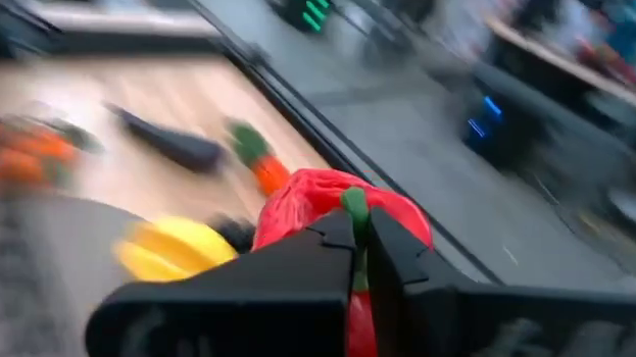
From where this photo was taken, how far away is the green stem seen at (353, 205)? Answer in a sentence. The green stem seen at (353, 205) appears at a camera distance of 0.3 feet.
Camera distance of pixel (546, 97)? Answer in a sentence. The depth at pixel (546, 97) is 7.7 feet.
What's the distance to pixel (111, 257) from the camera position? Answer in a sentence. Pixel (111, 257) lies at roughly 1.0 feet from the camera.
